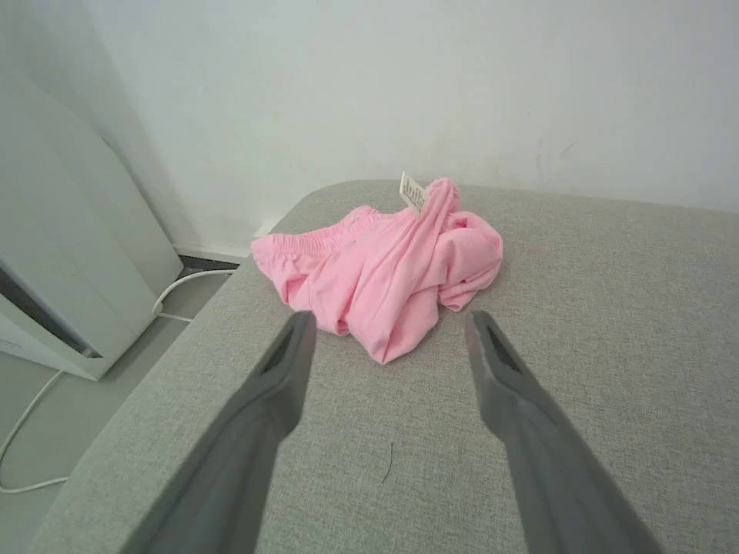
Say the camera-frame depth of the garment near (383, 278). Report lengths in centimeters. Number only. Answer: 25.3
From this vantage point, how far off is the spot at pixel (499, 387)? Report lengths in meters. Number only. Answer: 0.078
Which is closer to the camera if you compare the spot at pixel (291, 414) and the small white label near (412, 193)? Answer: spot at pixel (291, 414)
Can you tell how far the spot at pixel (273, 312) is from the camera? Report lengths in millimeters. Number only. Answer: 330
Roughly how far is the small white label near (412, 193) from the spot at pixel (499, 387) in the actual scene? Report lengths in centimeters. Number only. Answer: 19.6
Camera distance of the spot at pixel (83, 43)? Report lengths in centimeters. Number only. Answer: 68.9
